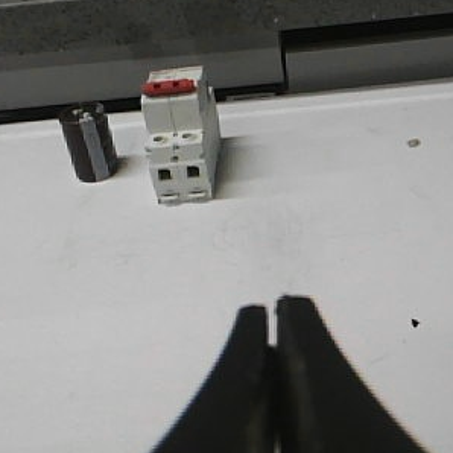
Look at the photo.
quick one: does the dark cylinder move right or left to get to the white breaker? Right.
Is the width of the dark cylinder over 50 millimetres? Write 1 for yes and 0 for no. 0
